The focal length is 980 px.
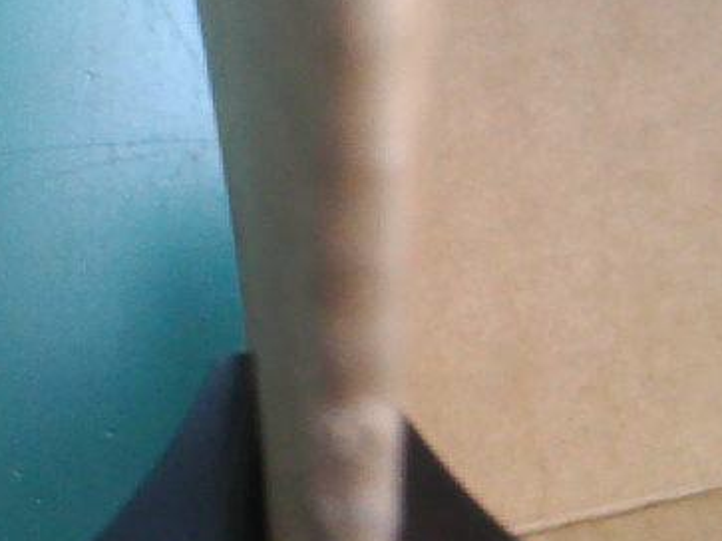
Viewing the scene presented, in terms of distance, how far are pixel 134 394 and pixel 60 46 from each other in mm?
121

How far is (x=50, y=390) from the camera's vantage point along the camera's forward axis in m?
0.319

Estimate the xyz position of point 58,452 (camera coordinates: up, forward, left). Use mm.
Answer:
(-58, 319, 97)

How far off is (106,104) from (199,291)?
2.84 inches

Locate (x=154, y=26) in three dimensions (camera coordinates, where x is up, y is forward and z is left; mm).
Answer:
(85, 334, 72)

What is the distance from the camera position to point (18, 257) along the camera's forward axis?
320mm

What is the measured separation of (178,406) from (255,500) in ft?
0.807

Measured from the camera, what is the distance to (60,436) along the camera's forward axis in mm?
319

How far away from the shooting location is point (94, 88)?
32.9cm

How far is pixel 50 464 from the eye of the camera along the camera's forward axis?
318 mm

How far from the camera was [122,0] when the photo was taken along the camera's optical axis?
332 millimetres

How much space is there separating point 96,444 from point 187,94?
121 millimetres

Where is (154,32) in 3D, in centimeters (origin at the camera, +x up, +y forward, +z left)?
(8.3, 33.4, 7.2)

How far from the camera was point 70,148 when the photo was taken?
326 millimetres

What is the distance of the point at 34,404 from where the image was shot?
0.318 metres

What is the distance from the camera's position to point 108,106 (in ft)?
1.081
